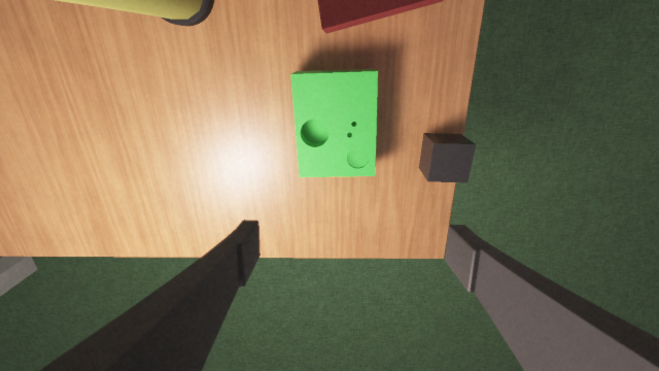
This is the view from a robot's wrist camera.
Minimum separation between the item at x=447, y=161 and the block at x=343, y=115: 0.077 metres
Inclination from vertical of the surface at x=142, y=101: 90 degrees
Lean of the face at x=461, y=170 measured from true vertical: 90 degrees
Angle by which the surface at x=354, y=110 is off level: 0 degrees
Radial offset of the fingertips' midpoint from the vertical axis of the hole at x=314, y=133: 0.052 metres
